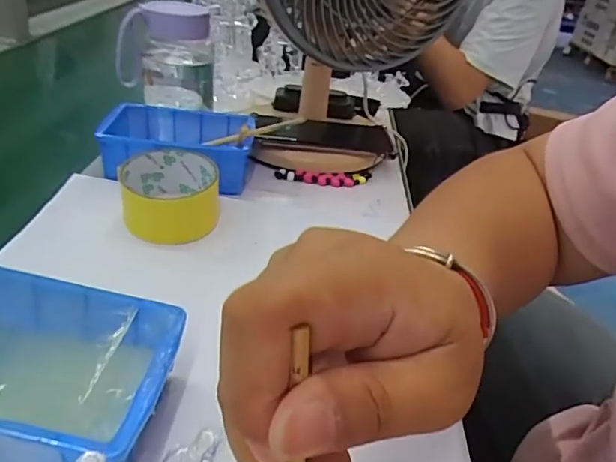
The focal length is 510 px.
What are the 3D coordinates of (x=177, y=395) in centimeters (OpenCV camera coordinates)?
(-7.7, 9.8, 30.3)

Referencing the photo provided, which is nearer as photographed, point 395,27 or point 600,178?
point 600,178

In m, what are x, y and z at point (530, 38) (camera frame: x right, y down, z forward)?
(0.438, -0.378, 1.004)

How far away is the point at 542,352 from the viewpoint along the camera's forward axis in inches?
18.83

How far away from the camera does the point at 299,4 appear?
53.4 centimetres

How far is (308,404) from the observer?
0.389 feet

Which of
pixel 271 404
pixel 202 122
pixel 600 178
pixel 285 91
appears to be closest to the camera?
pixel 271 404

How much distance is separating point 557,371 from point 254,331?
444mm

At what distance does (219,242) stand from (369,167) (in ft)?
0.733

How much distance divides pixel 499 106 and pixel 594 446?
0.980 meters

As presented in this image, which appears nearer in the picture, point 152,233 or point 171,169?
point 152,233

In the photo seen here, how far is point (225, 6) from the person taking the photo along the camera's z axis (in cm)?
87.9

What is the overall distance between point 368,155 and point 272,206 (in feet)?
0.467

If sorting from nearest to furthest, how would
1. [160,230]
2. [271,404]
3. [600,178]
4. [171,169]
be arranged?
[271,404], [600,178], [160,230], [171,169]

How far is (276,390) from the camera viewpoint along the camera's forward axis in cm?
11.9

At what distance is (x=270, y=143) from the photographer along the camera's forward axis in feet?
1.848

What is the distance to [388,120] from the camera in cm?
81.5

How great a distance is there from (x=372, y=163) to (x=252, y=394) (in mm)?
490

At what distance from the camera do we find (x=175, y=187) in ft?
1.602

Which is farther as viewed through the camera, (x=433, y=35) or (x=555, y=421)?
(x=433, y=35)

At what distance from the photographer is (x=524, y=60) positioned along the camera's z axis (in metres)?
1.040

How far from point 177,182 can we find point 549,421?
0.401 metres

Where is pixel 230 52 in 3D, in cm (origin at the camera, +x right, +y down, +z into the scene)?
(-13.4, -31.0, 88.6)
